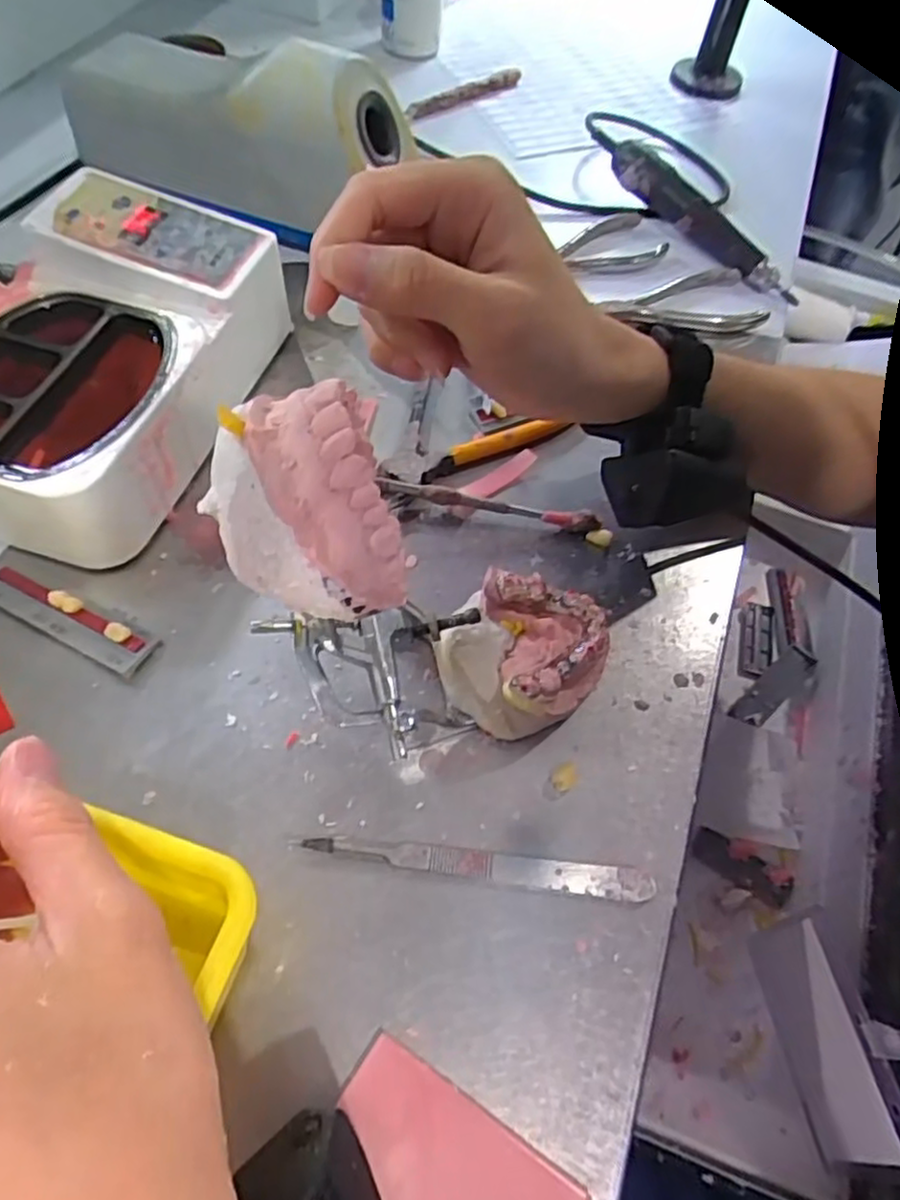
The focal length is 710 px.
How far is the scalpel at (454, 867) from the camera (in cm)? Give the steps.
Opposite edges: (297, 844), (656, 888)
True size ≈ 13.5 cm
Size in the image = √((656 − 297)² + (888 − 844)²) = 362 px
Distance from the camera = focal length × true size ÷ size in the image = 710 × 13.5 ÷ 362 = 26.5 cm
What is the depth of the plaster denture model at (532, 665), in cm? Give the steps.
Opposite edges: (588, 595), (484, 732)
True size ≈ 7.2 cm
Size in the image = √((588 − 484)² + (732 − 595)²) = 172 px
Distance from the camera = focal length × true size ÷ size in the image = 710 × 7.2 ÷ 172 = 29.7 cm
